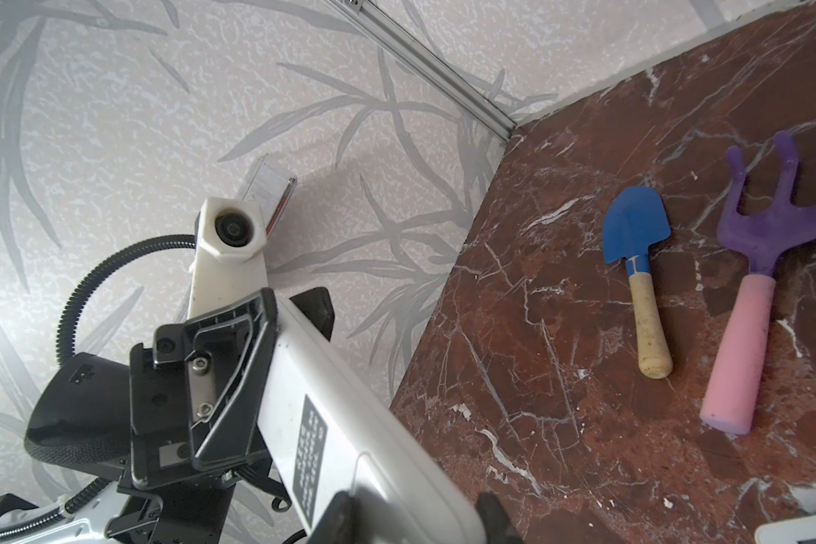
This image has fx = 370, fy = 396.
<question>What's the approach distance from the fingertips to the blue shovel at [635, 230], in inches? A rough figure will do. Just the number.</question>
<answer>12</answer>
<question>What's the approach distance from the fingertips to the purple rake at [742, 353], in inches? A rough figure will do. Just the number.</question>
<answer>5</answer>
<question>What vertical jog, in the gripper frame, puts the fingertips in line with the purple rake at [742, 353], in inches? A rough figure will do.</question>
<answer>2 down</answer>
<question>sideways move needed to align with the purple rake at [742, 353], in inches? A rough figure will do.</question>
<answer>9 to the right</answer>
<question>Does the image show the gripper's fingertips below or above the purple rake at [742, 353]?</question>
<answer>below</answer>
